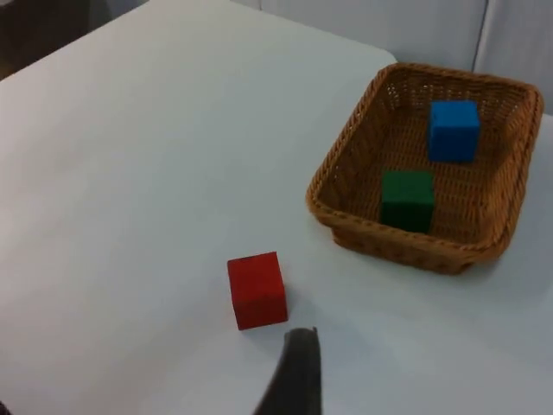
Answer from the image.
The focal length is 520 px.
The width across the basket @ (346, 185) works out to 19.6 cm.
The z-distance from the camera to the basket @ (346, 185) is 59.1 cm.
